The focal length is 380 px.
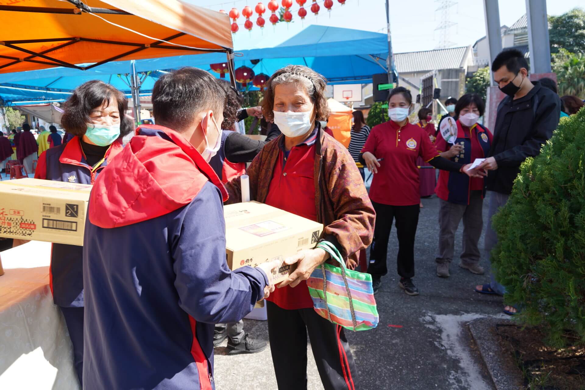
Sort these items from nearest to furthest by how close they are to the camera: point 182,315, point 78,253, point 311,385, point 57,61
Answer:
1. point 182,315
2. point 78,253
3. point 311,385
4. point 57,61

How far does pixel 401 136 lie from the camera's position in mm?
3730

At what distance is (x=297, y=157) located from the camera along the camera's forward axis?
6.34ft

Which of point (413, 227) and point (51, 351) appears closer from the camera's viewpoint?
point (51, 351)

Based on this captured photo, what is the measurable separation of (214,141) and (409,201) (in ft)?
8.97

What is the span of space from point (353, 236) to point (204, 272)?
31.6 inches

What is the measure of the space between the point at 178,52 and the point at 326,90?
7.19 feet

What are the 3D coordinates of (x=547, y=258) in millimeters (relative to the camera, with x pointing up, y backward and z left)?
(-354, -2127, -1425)

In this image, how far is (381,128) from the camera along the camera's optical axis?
387cm

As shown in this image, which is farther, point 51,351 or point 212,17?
point 212,17

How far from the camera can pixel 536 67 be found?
587 cm

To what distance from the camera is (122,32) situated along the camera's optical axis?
3125 mm

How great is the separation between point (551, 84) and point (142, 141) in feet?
15.5

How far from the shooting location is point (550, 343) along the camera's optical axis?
2.19 meters

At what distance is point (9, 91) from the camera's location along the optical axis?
15.4 metres

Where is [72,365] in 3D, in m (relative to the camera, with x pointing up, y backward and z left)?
(-0.93, -2.07, 1.19)

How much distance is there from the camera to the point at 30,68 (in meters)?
3.82

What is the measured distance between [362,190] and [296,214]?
0.35 m

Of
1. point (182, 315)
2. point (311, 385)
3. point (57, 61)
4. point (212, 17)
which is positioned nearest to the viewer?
point (182, 315)

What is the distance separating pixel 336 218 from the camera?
1844 millimetres

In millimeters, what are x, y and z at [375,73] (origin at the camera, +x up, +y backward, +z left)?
(4133, -12914, -2809)

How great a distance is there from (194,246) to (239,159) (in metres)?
1.70

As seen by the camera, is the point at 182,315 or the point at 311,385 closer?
the point at 182,315
